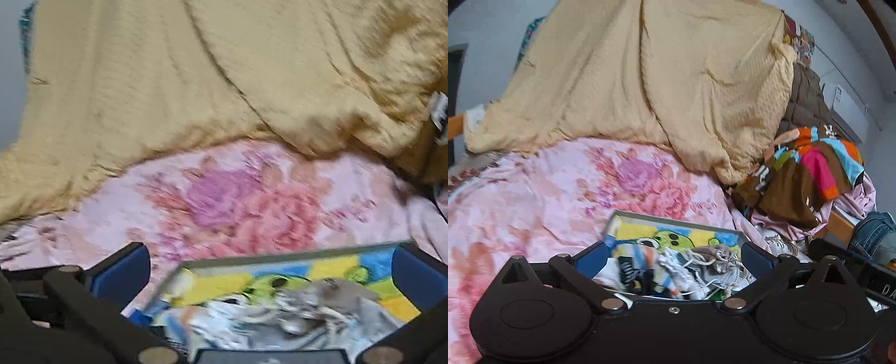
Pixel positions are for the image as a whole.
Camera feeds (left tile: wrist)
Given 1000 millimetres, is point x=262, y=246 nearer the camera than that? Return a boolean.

True

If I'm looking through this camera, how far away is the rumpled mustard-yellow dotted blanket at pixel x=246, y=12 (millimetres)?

Estimated at 882 millimetres.

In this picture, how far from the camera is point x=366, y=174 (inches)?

Roughly 25.4 inches from the viewpoint.

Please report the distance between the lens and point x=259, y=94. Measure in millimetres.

About 754 millimetres.

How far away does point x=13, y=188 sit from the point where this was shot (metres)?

Point x=13, y=188 sits about 0.764 metres away.

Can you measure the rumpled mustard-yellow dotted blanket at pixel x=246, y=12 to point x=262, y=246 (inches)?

Around 23.1 inches.

